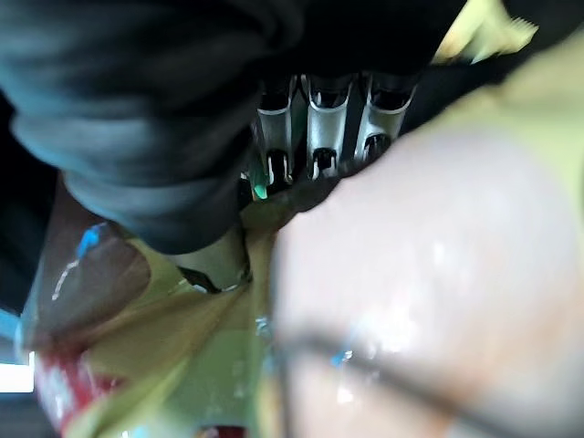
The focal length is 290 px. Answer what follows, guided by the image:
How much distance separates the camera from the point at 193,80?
0.050 metres

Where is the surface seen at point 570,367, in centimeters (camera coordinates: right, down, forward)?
(8.1, 3.7, 7.8)

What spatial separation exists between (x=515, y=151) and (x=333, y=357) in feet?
0.288

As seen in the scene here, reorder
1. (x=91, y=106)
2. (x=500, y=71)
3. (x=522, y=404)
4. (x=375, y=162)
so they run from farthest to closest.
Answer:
(x=500, y=71)
(x=375, y=162)
(x=522, y=404)
(x=91, y=106)

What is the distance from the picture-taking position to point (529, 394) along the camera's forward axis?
79 millimetres

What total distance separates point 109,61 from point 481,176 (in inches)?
4.17

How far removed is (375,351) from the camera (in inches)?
3.56

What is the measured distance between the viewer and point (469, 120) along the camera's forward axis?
0.102 metres

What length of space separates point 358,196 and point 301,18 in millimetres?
59

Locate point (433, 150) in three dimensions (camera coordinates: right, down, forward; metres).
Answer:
(0.054, -0.029, 0.101)

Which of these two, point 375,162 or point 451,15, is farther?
point 375,162

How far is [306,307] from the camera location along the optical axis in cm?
9.9

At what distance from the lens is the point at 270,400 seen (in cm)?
10.1

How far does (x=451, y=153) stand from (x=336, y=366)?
81 millimetres

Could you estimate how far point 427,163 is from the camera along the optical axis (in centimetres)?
10.0

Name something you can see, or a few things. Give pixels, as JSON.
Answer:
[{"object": "crumpled yellow bag", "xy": [228, 357]}]

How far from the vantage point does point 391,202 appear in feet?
0.331

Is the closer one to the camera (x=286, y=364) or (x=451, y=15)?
(x=451, y=15)
